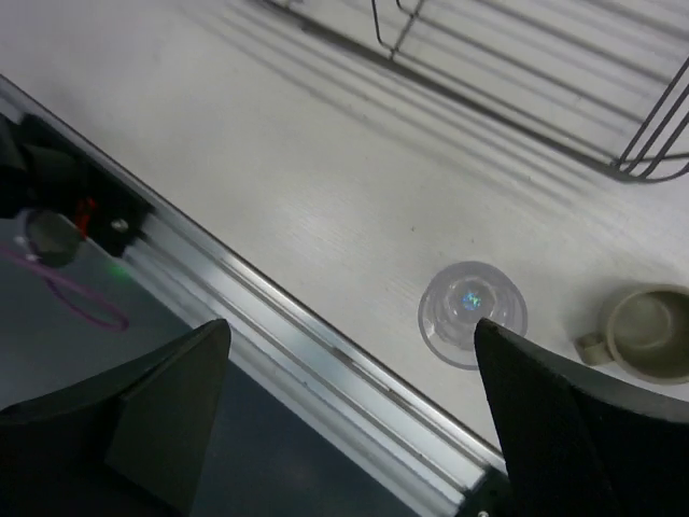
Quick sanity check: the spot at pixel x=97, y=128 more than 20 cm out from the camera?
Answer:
yes
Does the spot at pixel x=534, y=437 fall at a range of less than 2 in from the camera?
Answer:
no
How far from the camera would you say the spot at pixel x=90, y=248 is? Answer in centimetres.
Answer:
46.4 cm
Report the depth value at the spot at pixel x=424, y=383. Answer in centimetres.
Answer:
37.1 cm
